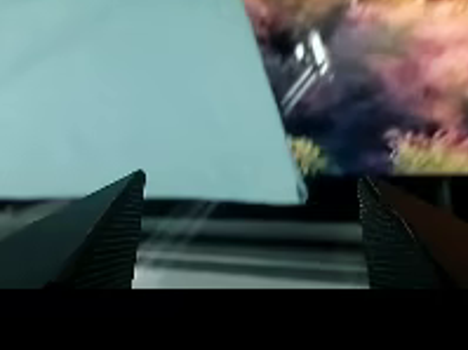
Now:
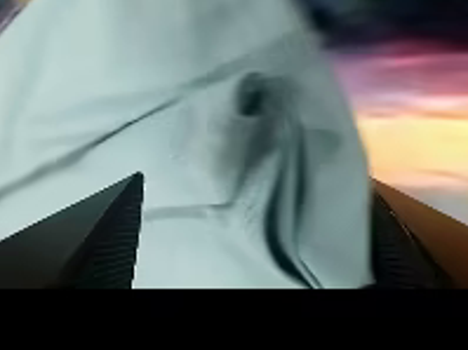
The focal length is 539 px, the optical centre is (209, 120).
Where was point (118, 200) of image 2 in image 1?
on the gripper
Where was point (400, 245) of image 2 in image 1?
on the gripper
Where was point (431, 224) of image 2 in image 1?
on the gripper
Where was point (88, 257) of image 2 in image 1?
on the gripper
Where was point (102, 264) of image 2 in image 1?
on the gripper
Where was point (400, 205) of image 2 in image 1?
on the gripper
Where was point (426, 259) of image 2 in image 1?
on the gripper
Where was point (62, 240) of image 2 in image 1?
on the gripper
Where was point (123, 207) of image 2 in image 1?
on the gripper
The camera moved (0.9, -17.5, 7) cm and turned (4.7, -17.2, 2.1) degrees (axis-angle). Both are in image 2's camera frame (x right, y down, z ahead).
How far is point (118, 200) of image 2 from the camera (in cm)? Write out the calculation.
Match in image 1: it moves with the camera, so can't triangulate
Estimated depth ≈ 15.2 cm
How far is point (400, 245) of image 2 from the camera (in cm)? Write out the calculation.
Match in image 1: it moves with the camera, so can't triangulate
Estimated depth ≈ 14.7 cm
